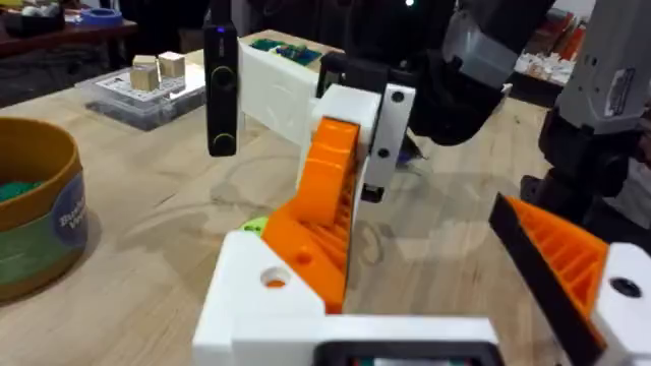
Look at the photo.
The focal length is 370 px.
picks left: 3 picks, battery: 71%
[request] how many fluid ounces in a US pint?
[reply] 16 fluid ounces
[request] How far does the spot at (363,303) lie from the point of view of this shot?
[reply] The camera is 33.6 cm from the spot at (363,303).
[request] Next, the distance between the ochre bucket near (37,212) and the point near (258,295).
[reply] Approximately 24.3 cm.
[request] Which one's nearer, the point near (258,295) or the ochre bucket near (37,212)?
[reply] The nearer one is the point near (258,295).
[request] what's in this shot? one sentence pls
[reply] A wrist camera view of robot gripper parts over a light wooden table, with a round tub on the left, a plastic case with small wooden blocks behind it, and more robot hardware around.
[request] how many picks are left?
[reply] 3 picks
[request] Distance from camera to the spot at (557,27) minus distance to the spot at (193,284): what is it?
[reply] It's 130.3 cm deeper.
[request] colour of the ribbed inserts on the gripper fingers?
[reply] Orange
